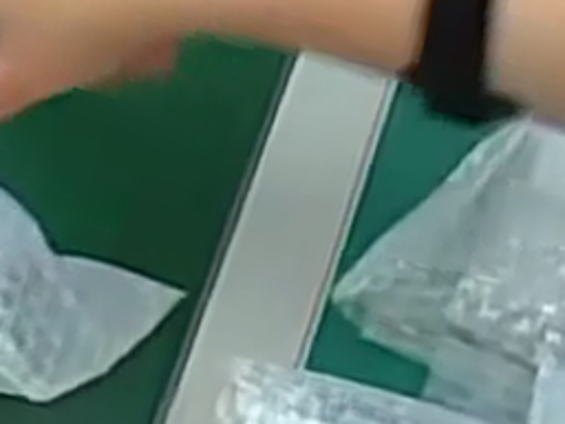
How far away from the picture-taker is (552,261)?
55.1 cm

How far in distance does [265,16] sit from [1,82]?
0.097 m

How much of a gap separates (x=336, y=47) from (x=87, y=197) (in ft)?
0.927

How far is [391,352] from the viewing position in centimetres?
61.0

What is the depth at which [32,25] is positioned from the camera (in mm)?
507

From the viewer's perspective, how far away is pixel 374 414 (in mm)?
554

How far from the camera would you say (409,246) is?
597 mm

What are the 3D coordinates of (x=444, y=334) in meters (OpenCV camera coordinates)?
(0.056, 0.042, 0.570)

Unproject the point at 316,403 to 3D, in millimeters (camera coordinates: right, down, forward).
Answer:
(12, 65, 559)

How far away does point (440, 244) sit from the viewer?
58.6 cm

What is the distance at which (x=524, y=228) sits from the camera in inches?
21.88

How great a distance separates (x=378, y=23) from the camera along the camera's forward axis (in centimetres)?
47.1

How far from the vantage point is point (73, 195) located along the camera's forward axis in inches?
29.48

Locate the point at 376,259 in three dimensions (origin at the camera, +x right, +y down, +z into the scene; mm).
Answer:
(34, 17, 598)

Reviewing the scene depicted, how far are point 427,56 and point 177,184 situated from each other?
28.9 centimetres
